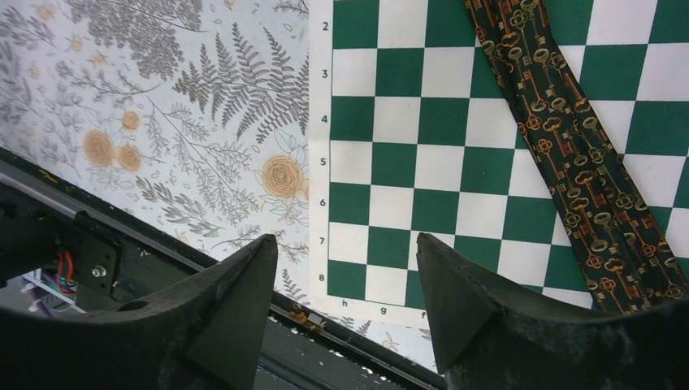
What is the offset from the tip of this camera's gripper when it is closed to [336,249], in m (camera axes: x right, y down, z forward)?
(-0.010, 0.029, 0.178)

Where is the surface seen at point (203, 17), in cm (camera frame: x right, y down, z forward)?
(-12.9, -16.3, 31.2)

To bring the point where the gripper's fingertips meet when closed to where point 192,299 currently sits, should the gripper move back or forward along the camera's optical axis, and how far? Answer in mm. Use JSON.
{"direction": "back", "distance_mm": 71}

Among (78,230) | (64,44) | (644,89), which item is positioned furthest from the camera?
(78,230)

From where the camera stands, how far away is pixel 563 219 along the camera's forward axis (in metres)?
0.264

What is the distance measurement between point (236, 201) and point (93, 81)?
19.8 cm

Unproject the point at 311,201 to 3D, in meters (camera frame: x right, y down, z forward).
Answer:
(-0.033, 0.003, 0.323)

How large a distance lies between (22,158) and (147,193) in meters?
0.177

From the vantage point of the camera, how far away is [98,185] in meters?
0.387

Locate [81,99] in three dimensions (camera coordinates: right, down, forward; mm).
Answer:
(-281, -105, 367)

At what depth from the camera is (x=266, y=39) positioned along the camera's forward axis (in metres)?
0.302

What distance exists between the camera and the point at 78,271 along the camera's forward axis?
407mm

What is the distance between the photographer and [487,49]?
0.837 ft

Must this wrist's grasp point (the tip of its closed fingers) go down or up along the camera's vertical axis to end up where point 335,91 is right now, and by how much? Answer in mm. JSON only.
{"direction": "up", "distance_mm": 109}

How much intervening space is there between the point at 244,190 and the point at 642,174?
1.068 ft

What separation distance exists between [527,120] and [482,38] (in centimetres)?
6.8

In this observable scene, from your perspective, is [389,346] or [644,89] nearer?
[644,89]

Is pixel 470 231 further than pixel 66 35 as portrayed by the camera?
No

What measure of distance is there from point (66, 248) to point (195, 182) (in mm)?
195

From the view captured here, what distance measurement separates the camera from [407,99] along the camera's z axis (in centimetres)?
28.2

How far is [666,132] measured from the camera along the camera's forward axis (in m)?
0.243

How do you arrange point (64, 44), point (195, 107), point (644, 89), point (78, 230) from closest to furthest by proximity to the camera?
point (644, 89)
point (195, 107)
point (64, 44)
point (78, 230)

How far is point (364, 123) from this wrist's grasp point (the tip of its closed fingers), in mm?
168

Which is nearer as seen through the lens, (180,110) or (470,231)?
(470,231)

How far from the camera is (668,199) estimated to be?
0.824ft

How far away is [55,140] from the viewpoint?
0.388 metres

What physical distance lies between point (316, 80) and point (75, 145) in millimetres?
289
